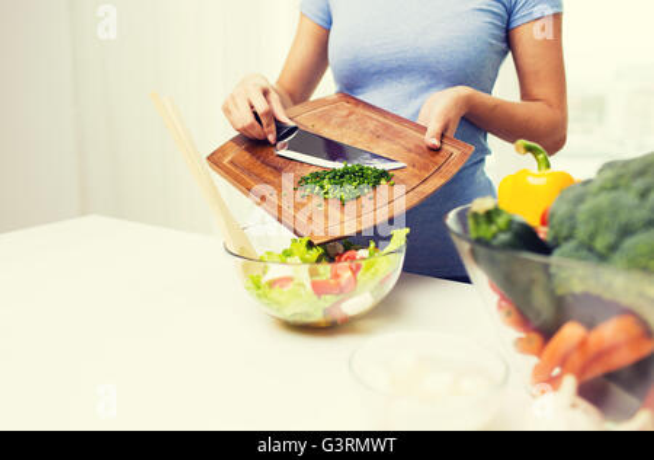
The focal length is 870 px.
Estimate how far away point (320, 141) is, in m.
1.314
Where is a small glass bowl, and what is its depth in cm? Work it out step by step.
Location: (429, 382)
Opposite edges: (352, 374), (505, 389)
Size in the image = sqrt((505 - 352)**2 + (389 - 374)**2) = 154 px
Actual size ~ 14.1 cm
Depth = focal length * actual size / size in the image = 870 * 14.1 / 154 = 79.7 cm
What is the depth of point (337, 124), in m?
1.354
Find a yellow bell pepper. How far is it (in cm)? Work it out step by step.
Location: (532, 187)
Opposite edges: (519, 214), (547, 153)
Size in the image = sqrt((547 - 519)**2 + (214 - 153)**2) = 67 px
Actual size ~ 7.2 cm
Depth = focal length * actual size / size in the image = 870 * 7.2 / 67 = 93.5 cm
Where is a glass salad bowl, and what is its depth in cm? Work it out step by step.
Location: (319, 280)
Opposite edges: (241, 281), (398, 278)
Size in the image = sqrt((398 - 241)**2 + (281 - 278)**2) = 157 px
Actual size ~ 18.0 cm
Depth = focal length * actual size / size in the image = 870 * 18.0 / 157 = 99.7 cm
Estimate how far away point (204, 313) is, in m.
1.098
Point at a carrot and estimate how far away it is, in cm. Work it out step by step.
Location: (615, 332)
Opposite edges: (589, 344), (641, 323)
Size in the image = sqrt((641 - 589)**2 + (344 - 323)**2) = 56 px
Actual size ~ 4.8 cm
Depth = focal length * actual size / size in the image = 870 * 4.8 / 56 = 74.6 cm
